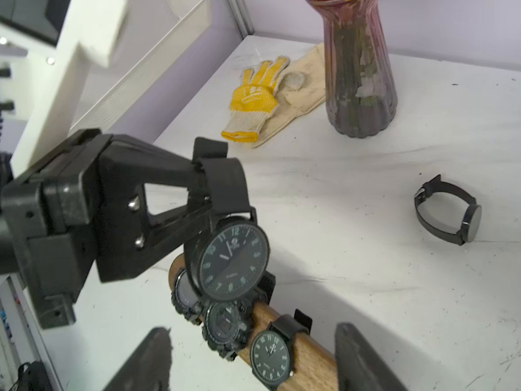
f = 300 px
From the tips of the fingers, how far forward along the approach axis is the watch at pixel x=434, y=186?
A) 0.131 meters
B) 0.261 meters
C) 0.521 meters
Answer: B
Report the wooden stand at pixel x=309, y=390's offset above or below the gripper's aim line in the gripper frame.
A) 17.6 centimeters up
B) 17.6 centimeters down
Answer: B
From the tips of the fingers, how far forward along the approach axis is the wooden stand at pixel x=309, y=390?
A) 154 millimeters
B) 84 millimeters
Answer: B
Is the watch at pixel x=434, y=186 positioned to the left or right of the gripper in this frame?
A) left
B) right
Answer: B
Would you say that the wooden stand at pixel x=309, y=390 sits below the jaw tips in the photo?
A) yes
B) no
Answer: A
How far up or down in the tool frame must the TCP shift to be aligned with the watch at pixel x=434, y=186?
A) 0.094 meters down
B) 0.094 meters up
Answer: A
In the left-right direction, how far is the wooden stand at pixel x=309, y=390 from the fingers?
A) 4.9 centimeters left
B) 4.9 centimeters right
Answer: B
